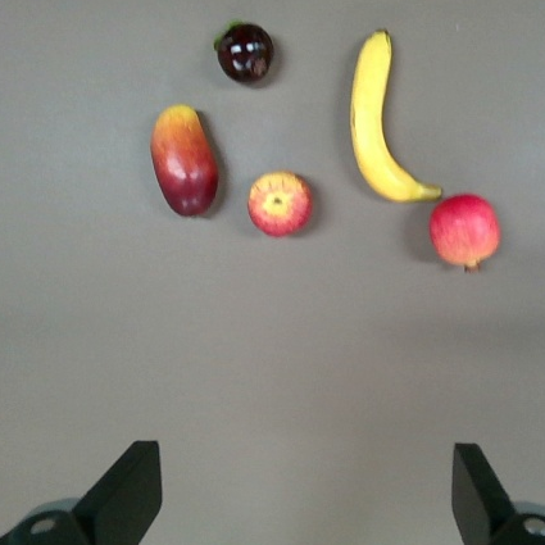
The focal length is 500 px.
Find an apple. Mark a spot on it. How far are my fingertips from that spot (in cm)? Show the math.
Where the fingertips would meet: at (306, 469), depth ≈ 16.4 cm
Apple: at (280, 204), depth ≈ 52.9 cm
Ahead = object depth - fingertip depth = 52.9 - 16.4 = 36.5 cm
Right of the fingertips ≈ -5.1 cm
Down from the fingertips ≈ -14.4 cm
Total distance = sqrt(ahead^2 + right^2 + down^2) = sqrt(36.5^2 + (-5.1)^2 + (-14.4)^2) = 39.6 cm
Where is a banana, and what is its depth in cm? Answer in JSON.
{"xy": [371, 122], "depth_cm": 53.7}
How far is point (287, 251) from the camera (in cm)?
60.1
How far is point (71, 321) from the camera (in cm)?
62.2
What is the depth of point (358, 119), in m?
0.535
